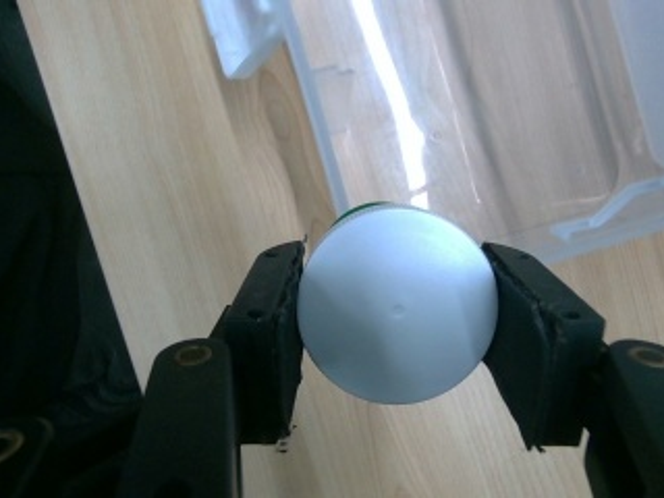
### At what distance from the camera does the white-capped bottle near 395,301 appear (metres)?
0.087 metres

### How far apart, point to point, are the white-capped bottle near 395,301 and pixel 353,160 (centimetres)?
20.3 centimetres

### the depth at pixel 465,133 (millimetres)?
278 millimetres

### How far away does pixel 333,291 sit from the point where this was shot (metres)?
0.088 metres

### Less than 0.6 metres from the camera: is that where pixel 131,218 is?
yes

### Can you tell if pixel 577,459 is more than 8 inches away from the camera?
yes

